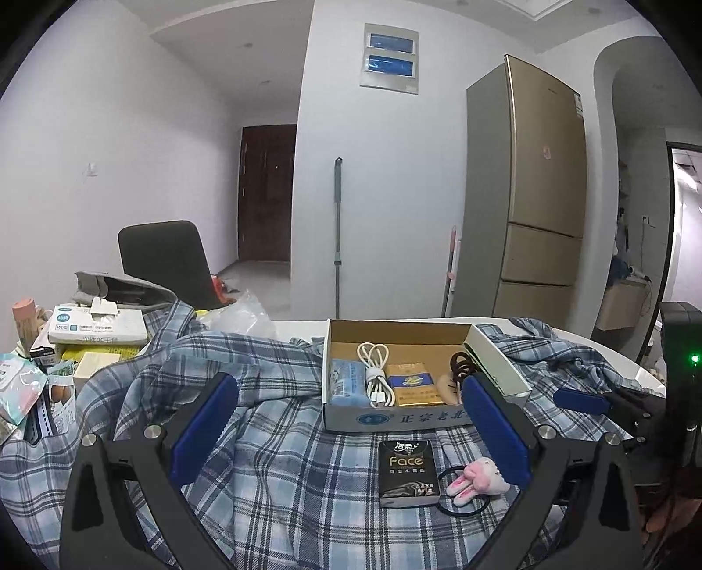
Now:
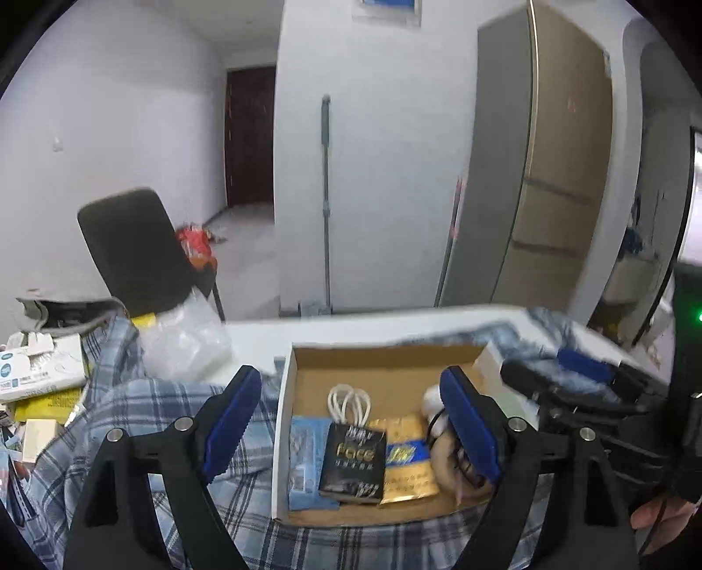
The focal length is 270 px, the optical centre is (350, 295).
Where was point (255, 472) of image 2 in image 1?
[302, 396]
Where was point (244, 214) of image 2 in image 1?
[255, 269]
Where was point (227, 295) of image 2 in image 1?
hidden
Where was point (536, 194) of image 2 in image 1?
[521, 234]
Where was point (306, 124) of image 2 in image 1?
[321, 183]
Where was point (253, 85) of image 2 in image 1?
[267, 144]
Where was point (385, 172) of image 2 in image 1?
[389, 227]
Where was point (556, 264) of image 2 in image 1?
[545, 296]
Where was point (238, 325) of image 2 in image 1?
[280, 321]
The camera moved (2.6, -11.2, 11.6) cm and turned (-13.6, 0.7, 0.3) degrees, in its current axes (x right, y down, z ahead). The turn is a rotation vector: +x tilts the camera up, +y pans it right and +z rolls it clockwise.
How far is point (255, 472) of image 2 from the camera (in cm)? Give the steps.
In image 1: (302, 396)
Lens distortion: too large to triangulate
Estimated depth ≈ 18.9 cm
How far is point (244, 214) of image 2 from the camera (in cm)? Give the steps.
In image 1: (255, 269)
Lens distortion: too large to triangulate
Estimated depth ≈ 334.6 cm
